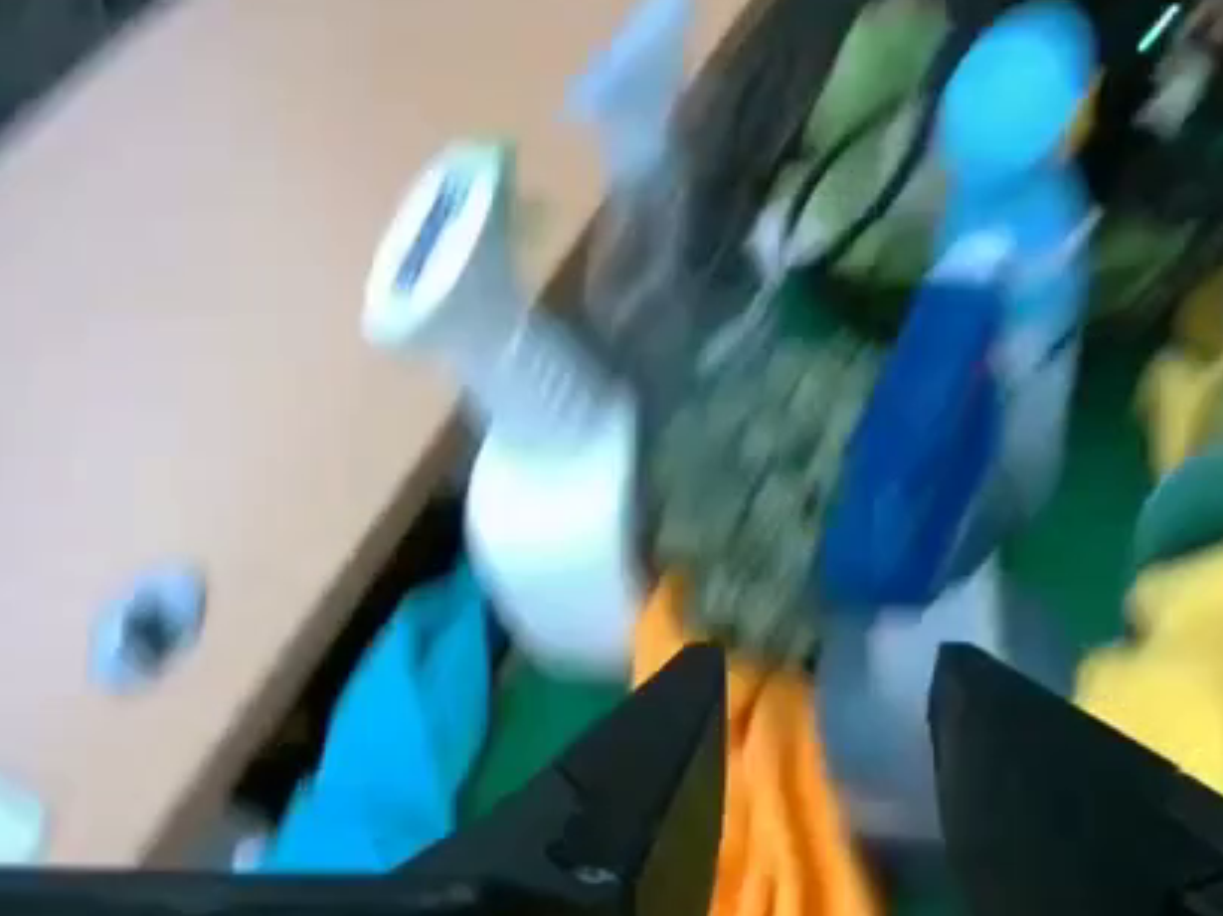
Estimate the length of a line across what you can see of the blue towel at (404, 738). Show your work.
Actual size ≈ 7.7 cm
Edge pixels: (338, 706), (470, 770)
Size in pixels = √((470 - 338)² + (770 - 706)²) = 147 px
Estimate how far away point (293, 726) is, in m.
0.55
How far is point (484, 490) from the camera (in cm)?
42.1
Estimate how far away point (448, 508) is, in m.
0.62
